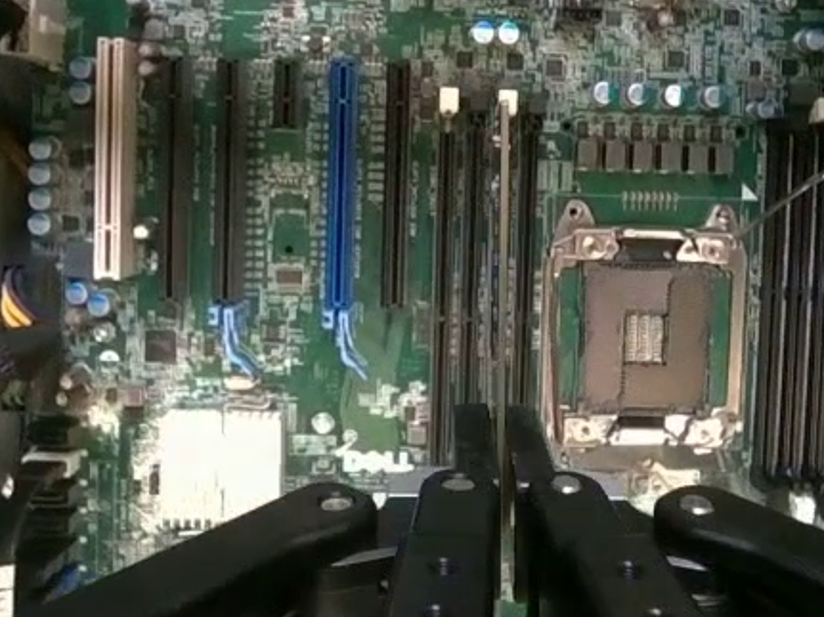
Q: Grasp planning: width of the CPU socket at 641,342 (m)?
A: 0.077
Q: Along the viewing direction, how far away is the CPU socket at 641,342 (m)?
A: 0.285
